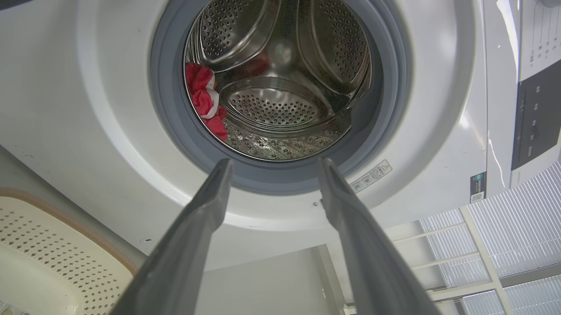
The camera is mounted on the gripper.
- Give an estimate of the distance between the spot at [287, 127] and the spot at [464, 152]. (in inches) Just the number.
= 20.0
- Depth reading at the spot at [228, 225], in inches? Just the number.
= 16.4
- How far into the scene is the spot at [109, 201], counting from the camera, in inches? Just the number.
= 15.8
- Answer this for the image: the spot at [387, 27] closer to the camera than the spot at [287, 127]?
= yes
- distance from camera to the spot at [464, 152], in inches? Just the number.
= 12.0
